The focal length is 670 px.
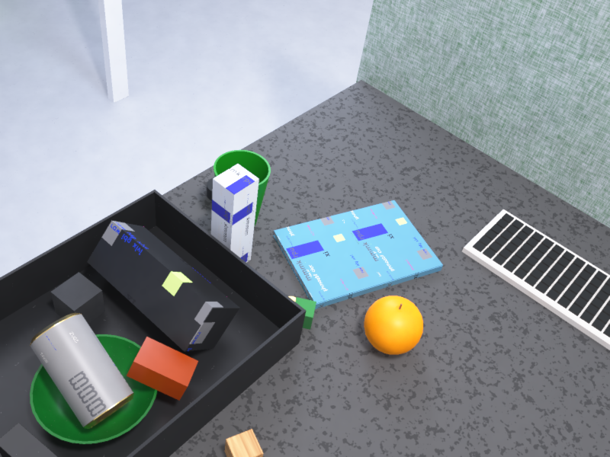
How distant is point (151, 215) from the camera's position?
1008 millimetres

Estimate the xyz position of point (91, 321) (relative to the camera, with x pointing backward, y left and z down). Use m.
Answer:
(-0.901, 0.286, 0.124)

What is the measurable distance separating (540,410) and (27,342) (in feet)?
2.234

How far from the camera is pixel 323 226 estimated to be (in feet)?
3.491

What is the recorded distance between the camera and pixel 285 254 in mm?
1028

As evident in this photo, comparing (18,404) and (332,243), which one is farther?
(332,243)

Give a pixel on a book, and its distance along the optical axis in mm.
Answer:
(355,253), 1033 mm

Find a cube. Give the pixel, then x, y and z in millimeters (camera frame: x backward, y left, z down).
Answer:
(78, 298), at (-869, 293, 90)

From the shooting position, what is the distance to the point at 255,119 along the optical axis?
240.5 centimetres

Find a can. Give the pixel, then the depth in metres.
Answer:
(81, 369), 0.755 metres

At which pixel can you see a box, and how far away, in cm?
[235,209], 89.2 cm

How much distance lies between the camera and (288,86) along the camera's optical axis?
2.570 meters

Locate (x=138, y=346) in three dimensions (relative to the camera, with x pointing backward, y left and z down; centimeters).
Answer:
(-84.5, 21.0, 14.9)

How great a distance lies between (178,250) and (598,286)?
2.134ft

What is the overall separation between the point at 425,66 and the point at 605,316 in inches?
21.79

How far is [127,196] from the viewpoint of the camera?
6.760 ft

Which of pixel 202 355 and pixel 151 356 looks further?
pixel 202 355

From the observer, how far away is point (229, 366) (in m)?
0.880

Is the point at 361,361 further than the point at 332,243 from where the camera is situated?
No

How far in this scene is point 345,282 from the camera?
99.1 cm

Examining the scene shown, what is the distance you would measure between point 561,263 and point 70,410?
75.6 cm
